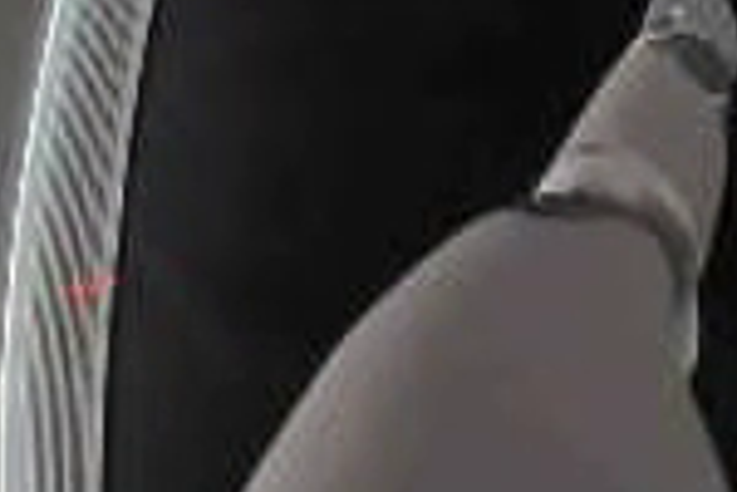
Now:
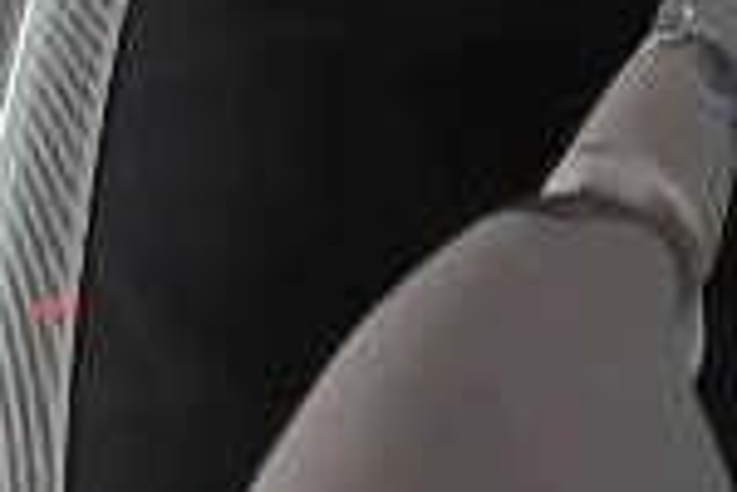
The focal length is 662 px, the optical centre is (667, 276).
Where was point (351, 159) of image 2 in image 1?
[388, 143]
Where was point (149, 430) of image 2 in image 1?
[187, 413]
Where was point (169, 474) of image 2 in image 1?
[208, 456]
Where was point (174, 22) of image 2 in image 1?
[203, 10]
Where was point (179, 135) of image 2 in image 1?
[212, 122]
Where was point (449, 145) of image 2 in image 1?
[488, 127]
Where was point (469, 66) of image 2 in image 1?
[506, 50]
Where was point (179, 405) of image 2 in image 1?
[217, 388]
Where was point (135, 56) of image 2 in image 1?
[164, 45]
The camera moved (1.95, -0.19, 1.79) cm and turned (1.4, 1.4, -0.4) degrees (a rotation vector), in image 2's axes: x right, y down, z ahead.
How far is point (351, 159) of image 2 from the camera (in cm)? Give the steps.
Match in image 1: (388, 143)
Lens distortion: too large to triangulate
Depth by eye: about 67.6 cm
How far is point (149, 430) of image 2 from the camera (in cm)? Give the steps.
Match in image 1: (187, 413)
Lens distortion: too large to triangulate
Depth by eye: about 69.7 cm
